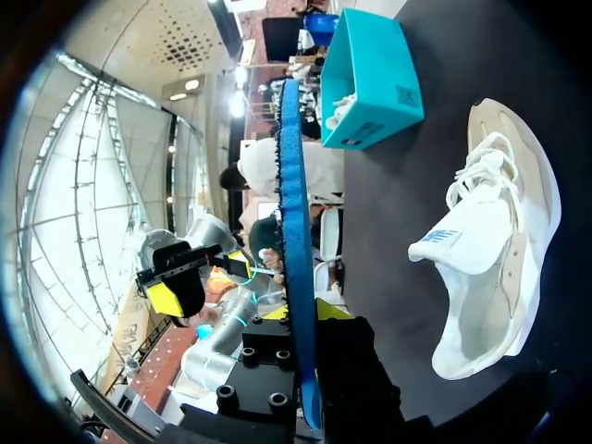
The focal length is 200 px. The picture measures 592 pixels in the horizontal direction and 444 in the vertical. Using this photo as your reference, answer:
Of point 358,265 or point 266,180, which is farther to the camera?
point 266,180

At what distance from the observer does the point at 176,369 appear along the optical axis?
175.3 centimetres

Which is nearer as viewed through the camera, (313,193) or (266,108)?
(313,193)

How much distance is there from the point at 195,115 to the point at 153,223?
3612mm

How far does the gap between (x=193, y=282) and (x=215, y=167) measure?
6692 millimetres

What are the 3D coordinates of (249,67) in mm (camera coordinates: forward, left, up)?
(4257, 1820, 4874)

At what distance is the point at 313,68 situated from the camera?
3519 mm

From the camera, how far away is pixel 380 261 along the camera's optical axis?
0.514 meters

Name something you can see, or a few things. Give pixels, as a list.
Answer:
- insole [293, 213]

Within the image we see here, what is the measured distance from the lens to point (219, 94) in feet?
15.325

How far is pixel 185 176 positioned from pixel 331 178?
19.790 ft

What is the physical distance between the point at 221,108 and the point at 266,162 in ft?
18.778

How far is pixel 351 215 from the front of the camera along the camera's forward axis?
30.92 inches

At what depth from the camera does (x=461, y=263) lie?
0.078 metres

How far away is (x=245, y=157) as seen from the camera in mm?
1185

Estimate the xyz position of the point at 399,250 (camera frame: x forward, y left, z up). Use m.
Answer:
(0.414, -0.208, -0.052)

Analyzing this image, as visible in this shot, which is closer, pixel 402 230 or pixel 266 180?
pixel 402 230

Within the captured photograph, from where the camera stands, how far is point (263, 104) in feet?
16.601
